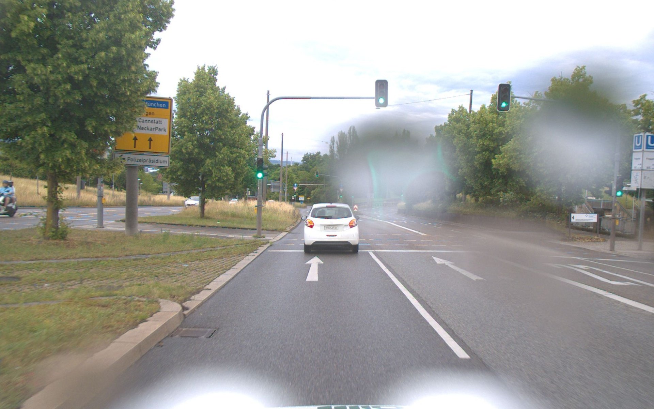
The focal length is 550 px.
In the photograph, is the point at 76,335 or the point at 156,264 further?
the point at 156,264

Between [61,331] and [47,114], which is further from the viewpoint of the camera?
[47,114]

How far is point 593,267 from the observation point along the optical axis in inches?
533

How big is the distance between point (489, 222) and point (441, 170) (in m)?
19.3

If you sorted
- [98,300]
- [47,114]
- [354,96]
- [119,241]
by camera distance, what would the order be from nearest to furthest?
[98,300]
[47,114]
[119,241]
[354,96]

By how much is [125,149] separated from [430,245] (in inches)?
421

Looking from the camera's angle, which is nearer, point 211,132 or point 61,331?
point 61,331

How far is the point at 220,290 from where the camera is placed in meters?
9.54

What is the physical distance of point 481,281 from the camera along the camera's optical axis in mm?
10463

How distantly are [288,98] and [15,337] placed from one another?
17770 mm

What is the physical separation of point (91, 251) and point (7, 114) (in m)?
3.78

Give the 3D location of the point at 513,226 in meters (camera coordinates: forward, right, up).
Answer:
(35.20, 11.61, -1.56)

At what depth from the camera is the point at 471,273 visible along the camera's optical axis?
37.8 ft

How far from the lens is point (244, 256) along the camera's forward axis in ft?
48.1

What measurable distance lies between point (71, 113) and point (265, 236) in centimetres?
982

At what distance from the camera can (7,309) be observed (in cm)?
667

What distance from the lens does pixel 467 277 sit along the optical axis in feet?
36.3

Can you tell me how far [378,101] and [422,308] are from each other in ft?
49.6

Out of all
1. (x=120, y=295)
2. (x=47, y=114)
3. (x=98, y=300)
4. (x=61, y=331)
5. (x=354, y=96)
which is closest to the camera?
(x=61, y=331)

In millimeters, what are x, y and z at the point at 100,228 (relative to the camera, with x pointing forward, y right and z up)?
(21703, -9158, -1016)

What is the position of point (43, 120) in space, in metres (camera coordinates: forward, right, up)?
(12.97, -6.82, 1.81)

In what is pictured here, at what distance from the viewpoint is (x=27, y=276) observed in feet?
31.4

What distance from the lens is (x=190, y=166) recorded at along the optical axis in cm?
3037
